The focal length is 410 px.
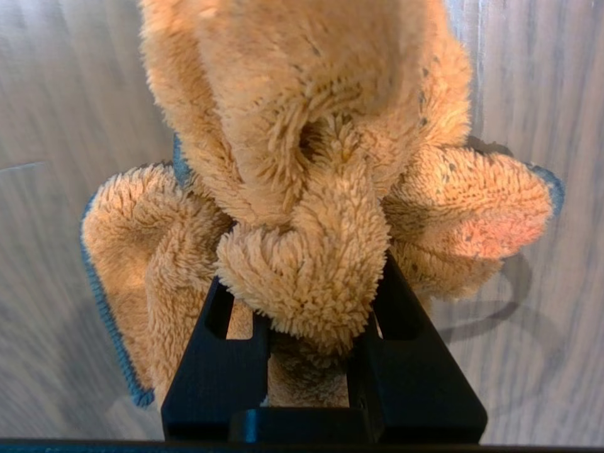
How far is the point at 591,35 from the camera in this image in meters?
0.119

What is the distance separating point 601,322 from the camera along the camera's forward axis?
169 millimetres

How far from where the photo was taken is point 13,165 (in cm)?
12.4

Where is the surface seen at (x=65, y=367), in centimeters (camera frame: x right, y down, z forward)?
(-10.3, 6.1, 16.5)

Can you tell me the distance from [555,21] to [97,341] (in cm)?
19.1

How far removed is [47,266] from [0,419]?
99 millimetres

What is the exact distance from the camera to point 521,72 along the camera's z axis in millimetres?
122

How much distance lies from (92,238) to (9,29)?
0.064 m

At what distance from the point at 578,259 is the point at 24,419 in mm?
247

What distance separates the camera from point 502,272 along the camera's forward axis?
155mm

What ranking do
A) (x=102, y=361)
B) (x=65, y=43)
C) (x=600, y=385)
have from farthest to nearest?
(x=600, y=385)
(x=102, y=361)
(x=65, y=43)

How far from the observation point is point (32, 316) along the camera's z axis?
152mm

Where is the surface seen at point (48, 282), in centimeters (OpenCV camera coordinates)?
(-9.7, 2.1, 14.5)

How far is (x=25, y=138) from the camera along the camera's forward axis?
120 mm

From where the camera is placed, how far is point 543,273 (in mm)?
156

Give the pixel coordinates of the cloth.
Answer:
[316,188]

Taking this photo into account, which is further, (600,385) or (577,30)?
(600,385)
